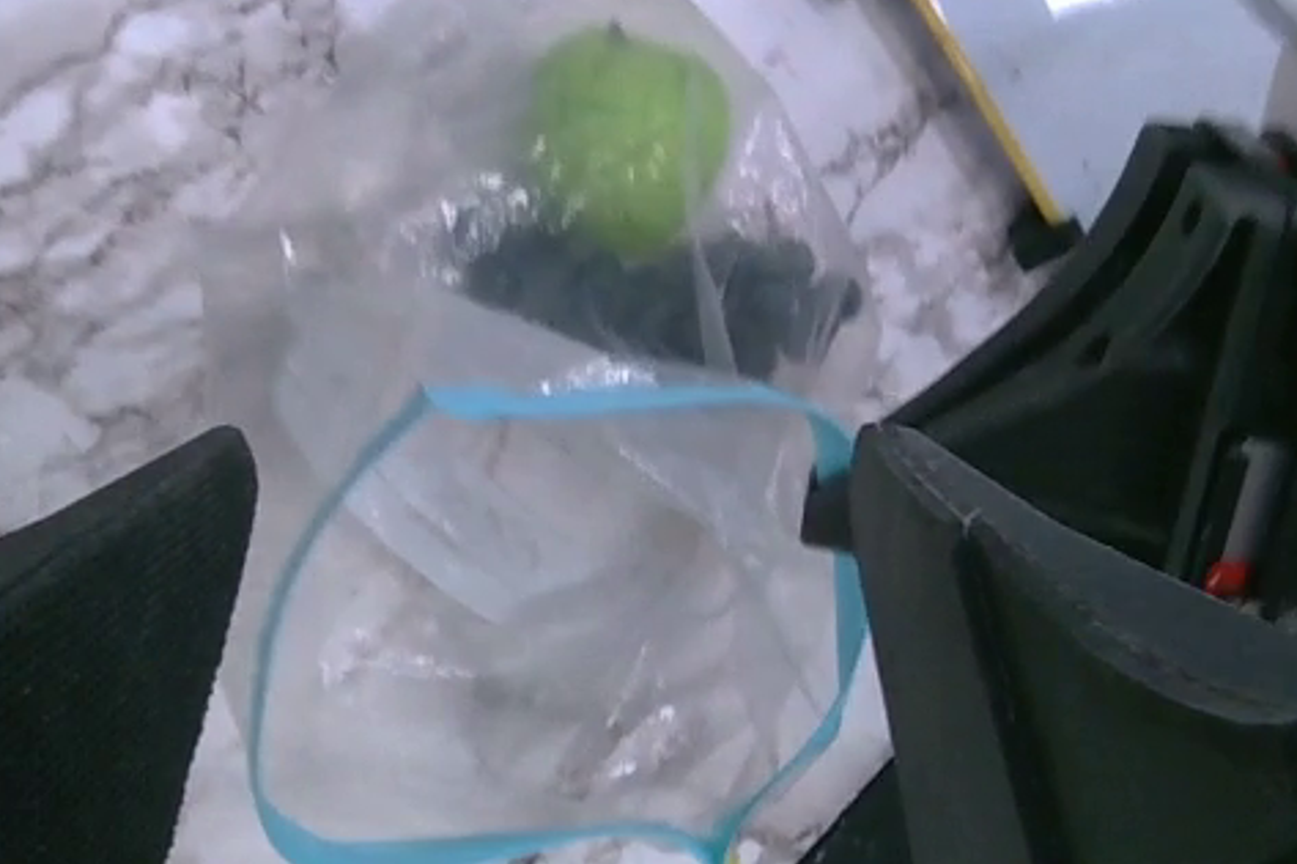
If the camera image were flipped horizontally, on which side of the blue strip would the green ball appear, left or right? left
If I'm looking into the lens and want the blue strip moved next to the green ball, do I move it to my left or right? left
